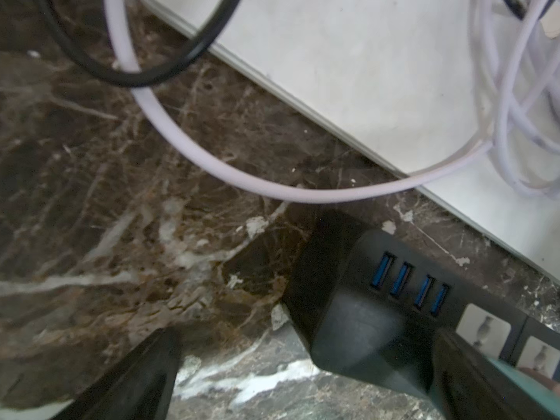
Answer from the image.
**Question:** The power strip, left or right of the fingertips, and how much?
(A) right by 0.023 meters (B) left by 0.023 meters
**Answer:** A

**Question:** Depth to the power strip, please.
(A) 0.018 meters (B) 0.040 meters (C) 0.191 meters (D) 0.087 meters
**Answer:** D

